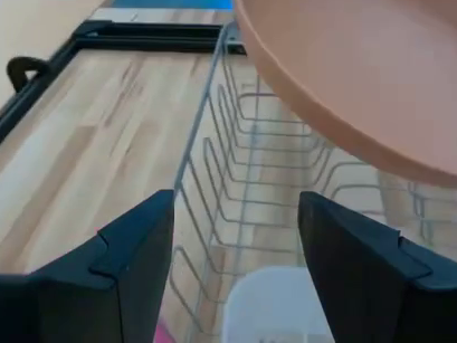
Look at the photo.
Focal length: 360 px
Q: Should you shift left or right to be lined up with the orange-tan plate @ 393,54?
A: right
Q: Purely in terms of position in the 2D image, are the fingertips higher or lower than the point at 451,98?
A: lower
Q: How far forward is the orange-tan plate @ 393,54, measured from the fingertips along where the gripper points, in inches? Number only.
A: 5.3
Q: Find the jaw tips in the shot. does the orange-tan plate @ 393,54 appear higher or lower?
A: higher
